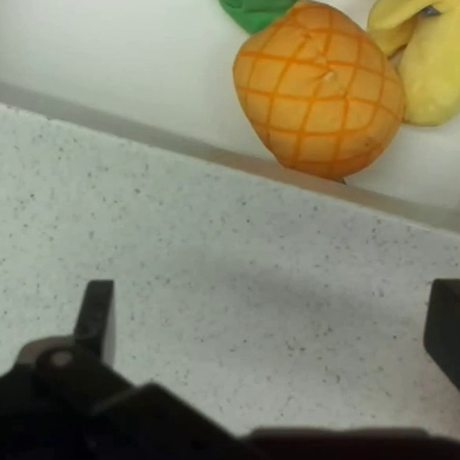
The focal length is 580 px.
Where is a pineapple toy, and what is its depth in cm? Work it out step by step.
Location: (318, 84)
Endpoints: (235, 84), (334, 8)
Size in pixels = sqrt((334 - 235)^2 + (84 - 8)^2) = 125 px
Actual size: about 6.5 cm
Depth = focal length * actual size / size in pixels = 580 * 6.5 / 125 = 30.2 cm
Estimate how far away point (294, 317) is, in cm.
25.9
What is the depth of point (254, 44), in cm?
32.3
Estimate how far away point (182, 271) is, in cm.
25.9
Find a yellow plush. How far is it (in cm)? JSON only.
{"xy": [445, 18], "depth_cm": 30.4}
